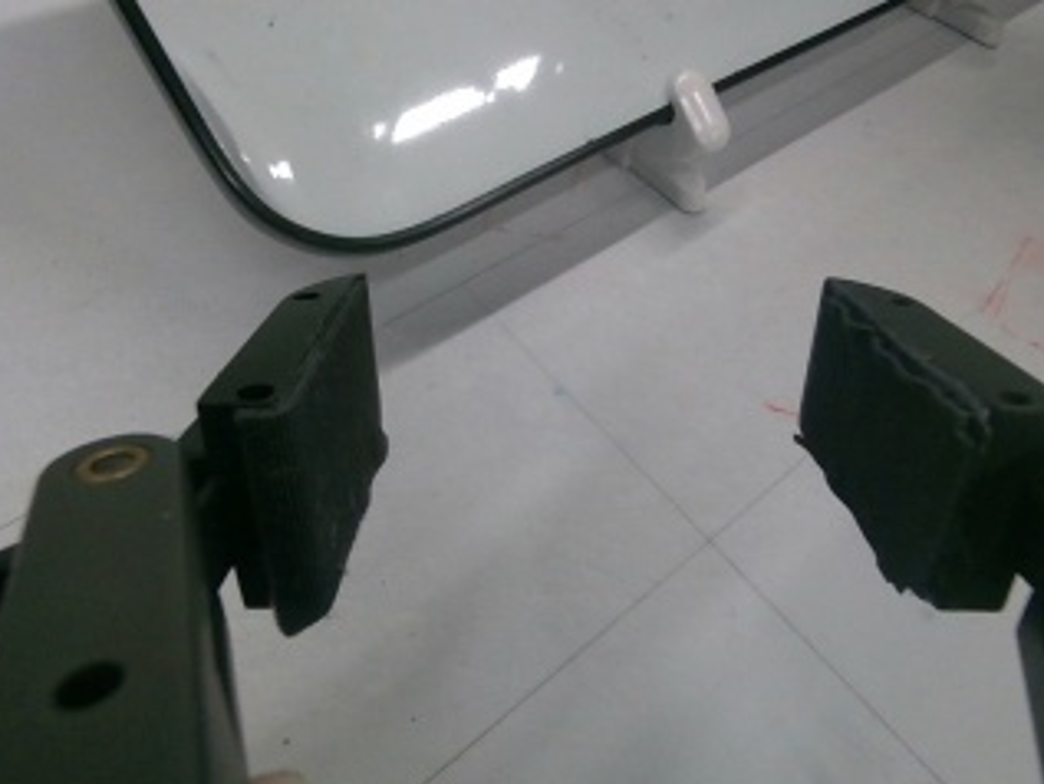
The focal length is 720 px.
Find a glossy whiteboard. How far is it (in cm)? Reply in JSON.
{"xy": [377, 110], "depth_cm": 15.5}
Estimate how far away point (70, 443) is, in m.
0.158
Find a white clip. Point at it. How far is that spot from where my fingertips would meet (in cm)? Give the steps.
Where the fingertips would meet: pixel (581, 364), depth ≈ 10.8 cm
White clip: pixel (663, 156), depth ≈ 20.5 cm
Ahead = object depth - fingertip depth = 20.5 - 10.8 = 9.7 cm
Right of the fingertips ≈ 2.8 cm
Down from the fingertips ≈ -6.4 cm
Total distance = sqrt(ahead^2 + right^2 + down^2) = sqrt(9.7^2 + 2.8^2 + (-6.4)^2) = 12.0 cm
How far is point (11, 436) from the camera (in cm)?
15.7
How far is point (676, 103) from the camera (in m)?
0.189
